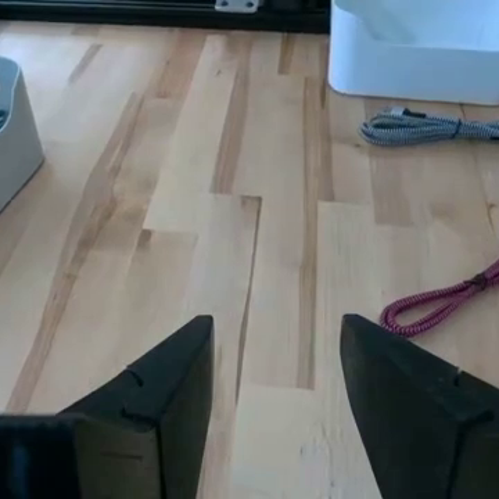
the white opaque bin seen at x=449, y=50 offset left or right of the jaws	Right: 18 centimetres.
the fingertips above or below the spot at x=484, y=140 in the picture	Below.
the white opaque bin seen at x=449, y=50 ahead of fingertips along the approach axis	34 centimetres.
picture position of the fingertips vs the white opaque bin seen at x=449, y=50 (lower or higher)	Lower.
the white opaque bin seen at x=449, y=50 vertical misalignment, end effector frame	Up: 9 centimetres.
